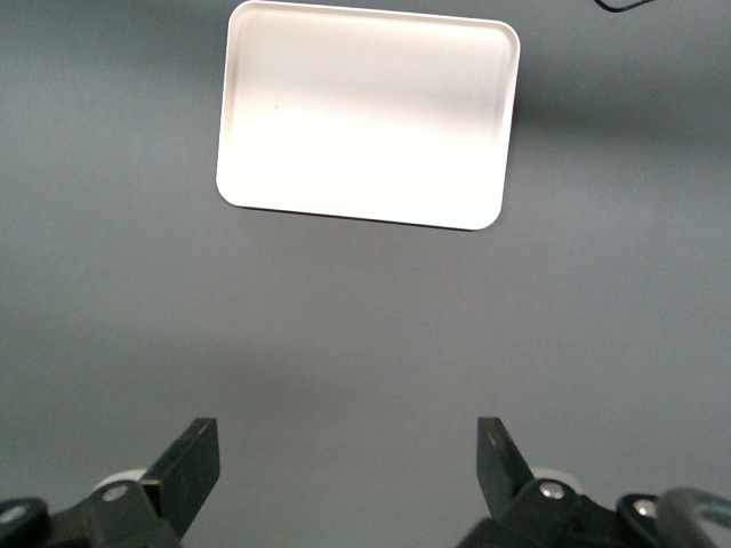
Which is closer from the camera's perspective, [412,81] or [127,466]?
[412,81]

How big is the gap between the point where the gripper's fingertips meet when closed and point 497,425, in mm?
55

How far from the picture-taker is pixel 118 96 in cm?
57.4

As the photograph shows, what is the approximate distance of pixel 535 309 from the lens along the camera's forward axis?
1.925 feet

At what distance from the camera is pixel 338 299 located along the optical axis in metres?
0.592

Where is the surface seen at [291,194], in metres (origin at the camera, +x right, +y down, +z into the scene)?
(-0.104, -0.105, 0.579)

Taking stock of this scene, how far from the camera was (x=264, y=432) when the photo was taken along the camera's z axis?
61.1 centimetres

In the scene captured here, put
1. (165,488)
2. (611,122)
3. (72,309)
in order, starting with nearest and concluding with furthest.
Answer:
(165,488)
(611,122)
(72,309)

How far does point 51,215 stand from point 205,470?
0.611m

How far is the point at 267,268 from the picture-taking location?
590mm

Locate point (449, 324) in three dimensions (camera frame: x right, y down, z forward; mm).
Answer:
(106, 67, 591)

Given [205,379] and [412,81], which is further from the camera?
[205,379]

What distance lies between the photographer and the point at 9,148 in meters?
0.583

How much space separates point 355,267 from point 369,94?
0.225 m

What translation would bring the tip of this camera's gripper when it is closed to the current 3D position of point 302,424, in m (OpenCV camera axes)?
(-0.085, 0.154, 0.454)

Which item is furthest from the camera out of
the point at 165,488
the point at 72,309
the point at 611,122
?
the point at 72,309

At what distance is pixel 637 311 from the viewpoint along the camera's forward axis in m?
0.584

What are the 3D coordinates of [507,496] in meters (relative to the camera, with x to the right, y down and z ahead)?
(0.032, 0.052, 0.103)

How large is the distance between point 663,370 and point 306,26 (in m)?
0.655

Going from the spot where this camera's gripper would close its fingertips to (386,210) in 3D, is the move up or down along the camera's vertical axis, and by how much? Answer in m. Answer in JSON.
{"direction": "up", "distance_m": 0.137}

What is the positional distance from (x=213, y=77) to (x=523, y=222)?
1.468 feet

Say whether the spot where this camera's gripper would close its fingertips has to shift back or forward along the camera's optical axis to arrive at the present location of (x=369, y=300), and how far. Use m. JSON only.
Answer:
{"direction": "forward", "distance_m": 0.436}

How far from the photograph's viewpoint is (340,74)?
0.563 m

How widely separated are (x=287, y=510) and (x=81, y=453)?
11.96 inches

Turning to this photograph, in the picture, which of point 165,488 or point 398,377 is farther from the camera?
point 398,377

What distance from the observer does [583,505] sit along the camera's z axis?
93 millimetres

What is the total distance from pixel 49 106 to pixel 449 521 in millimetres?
785
